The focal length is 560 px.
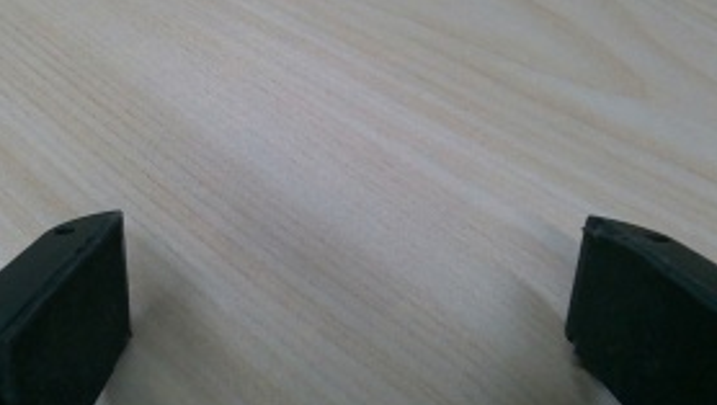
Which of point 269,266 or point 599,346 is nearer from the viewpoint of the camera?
point 599,346

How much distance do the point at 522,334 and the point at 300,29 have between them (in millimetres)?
85

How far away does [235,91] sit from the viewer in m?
0.125

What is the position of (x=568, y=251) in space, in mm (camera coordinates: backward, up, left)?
(-114, -9, -40)

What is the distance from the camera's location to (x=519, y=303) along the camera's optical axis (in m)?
0.107

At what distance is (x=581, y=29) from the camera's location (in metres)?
0.144

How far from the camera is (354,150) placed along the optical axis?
12.0cm

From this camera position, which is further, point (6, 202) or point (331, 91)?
point (331, 91)

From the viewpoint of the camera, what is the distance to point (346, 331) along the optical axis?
101 mm

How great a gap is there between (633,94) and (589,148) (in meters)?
0.021

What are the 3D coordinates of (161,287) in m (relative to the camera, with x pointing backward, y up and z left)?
(-0.101, -0.016, 0.037)

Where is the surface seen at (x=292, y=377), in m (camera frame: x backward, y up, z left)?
(-0.096, -0.030, 0.011)

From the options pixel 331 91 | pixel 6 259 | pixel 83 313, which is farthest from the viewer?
pixel 331 91

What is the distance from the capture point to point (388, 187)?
0.383 feet

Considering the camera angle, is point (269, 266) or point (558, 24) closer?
point (269, 266)

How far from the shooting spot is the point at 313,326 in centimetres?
10.1

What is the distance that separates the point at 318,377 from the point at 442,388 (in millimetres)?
21

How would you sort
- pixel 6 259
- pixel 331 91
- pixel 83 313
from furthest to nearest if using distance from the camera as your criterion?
pixel 331 91, pixel 6 259, pixel 83 313

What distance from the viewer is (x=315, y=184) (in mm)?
115

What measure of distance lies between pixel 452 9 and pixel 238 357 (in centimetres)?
10.0

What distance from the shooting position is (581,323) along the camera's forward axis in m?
0.097

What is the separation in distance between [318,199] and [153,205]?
0.033 meters

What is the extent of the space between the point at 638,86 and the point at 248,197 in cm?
9.3
